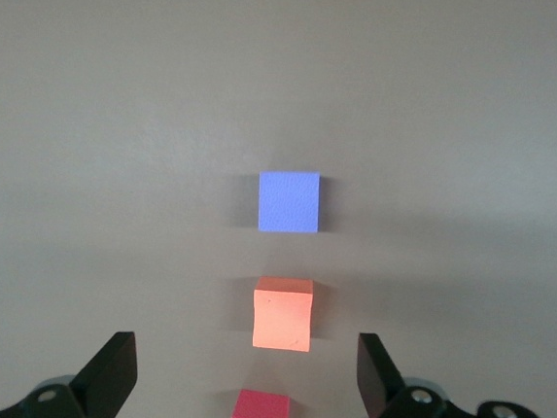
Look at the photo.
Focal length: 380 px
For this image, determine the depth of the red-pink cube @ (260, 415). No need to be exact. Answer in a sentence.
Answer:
I'd estimate 41 cm.
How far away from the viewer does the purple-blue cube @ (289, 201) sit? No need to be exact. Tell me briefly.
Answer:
Roughly 38 cm.
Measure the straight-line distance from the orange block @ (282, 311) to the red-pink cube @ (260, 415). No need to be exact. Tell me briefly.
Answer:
About 13 cm, straight-line.
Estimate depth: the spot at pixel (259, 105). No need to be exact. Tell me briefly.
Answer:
Around 43 cm.
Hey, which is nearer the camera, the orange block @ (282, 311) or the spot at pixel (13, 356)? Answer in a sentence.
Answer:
The orange block @ (282, 311) is nearer.
